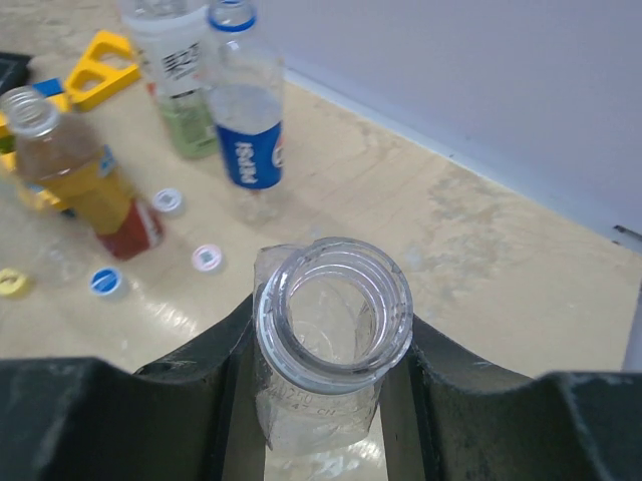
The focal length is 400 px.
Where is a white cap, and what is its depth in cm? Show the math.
Location: (168, 198)
Edges: (152, 201), (183, 201)
Span in pixels = 183 - 152 = 31 px
Real span ≈ 3.2 cm
Depth = focal length * real span / span in pixels = 400 * 3.2 / 31 = 41.3 cm
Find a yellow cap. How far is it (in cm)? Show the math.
Location: (12, 282)
Edges: (16, 270), (16, 297)
Span in pixels = 297 - 270 = 27 px
Real span ≈ 2.7 cm
Depth = focal length * real span / span in pixels = 400 * 2.7 / 27 = 40.0 cm
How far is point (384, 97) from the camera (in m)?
0.520
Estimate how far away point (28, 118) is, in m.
0.259
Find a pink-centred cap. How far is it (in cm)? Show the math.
Location: (208, 257)
Edges: (192, 259), (223, 259)
Span in pixels = 223 - 192 = 31 px
Real span ≈ 3.1 cm
Depth = focal length * real span / span in pixels = 400 * 3.1 / 31 = 40.0 cm
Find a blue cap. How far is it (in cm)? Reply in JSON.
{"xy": [105, 282], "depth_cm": 37.5}
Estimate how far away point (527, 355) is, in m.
0.387
